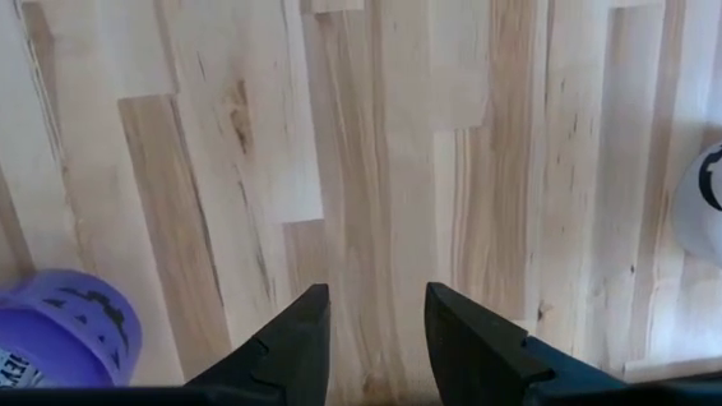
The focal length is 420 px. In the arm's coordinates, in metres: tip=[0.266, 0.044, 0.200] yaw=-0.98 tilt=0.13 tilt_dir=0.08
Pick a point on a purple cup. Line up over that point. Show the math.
Purple cup: pixel (60, 319)
Spot straight below the gripper: (342, 186)
Offset right in the image: about -0.170 m
Offset up in the image: about -0.065 m
Image right, in the arm's axes = (cos(yaw), sin(yaw)) = (cos(-0.98), sin(-0.98)) = (0.557, -0.830)
Image up, in the arm's axes = (-sin(yaw), cos(yaw)) = (0.830, 0.557)
Move = offset right * image right + offset up * image up = -0.170 * (0.557, -0.830) + (-0.065) * (0.830, 0.557) = (-0.149, 0.105) m
Target = tip + move = (0.266, 0.044) + (-0.149, 0.105) = (0.117, 0.149) m
Distance to move = sqrt((-0.149)^2 + 0.105^2) = 0.182 m
Lined up before the move (within 0.02 m)? 0.182 >= 0.02, so no
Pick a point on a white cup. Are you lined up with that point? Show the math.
White cup: pixel (709, 198)
Spot straight below the gripper: (342, 186)
Offset right in the image: about 0.278 m
Offset up in the image: about -0.007 m
Image right, in the arm's axes = (cos(yaw), sin(yaw)) = (cos(-0.98), sin(-0.98)) = (0.557, -0.830)
Image up, in the arm's axes = (-sin(yaw), cos(yaw)) = (0.830, 0.557)
Move = offset right * image right + offset up * image up = 0.278 * (0.557, -0.830) + (-0.007) * (0.830, 0.557) = (0.149, -0.235) m
Target = tip + move = (0.266, 0.044) + (0.149, -0.235) = (0.415, -0.191) m
Distance to move = sqrt(0.149^2 + (-0.235)^2) = 0.278 m
Lined up (within 0.02 m)? 0.278 >= 0.02, so no
